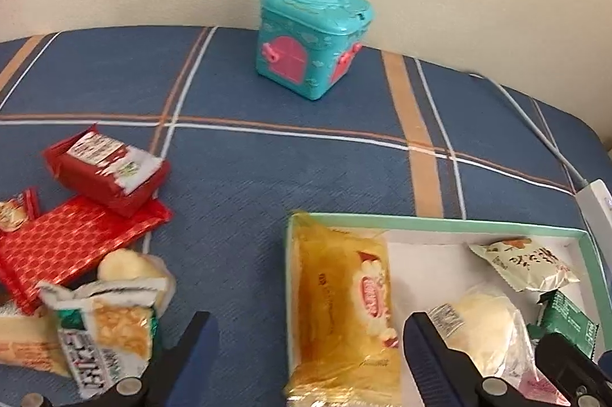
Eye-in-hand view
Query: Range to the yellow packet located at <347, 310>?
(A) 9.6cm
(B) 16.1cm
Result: B
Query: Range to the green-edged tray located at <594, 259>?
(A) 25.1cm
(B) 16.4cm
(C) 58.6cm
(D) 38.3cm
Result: A
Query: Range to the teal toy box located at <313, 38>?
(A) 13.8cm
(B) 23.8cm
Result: B
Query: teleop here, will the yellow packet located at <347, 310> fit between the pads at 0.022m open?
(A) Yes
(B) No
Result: B
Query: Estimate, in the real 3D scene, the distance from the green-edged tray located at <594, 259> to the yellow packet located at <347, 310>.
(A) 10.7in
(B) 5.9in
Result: A
